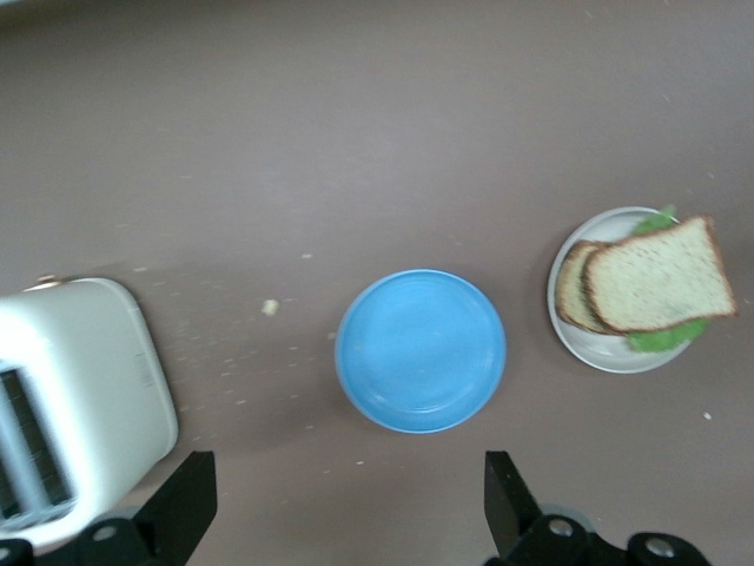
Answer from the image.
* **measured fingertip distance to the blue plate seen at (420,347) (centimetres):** 39.5
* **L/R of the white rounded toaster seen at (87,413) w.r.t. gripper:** left
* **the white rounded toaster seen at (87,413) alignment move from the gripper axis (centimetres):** left: 25.0, then down: 6.9
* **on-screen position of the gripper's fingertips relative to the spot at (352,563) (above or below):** above
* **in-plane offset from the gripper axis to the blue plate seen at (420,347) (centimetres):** right: 5.7, then down: 4.4
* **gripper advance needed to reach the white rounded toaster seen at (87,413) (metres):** 0.231
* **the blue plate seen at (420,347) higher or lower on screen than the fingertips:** higher
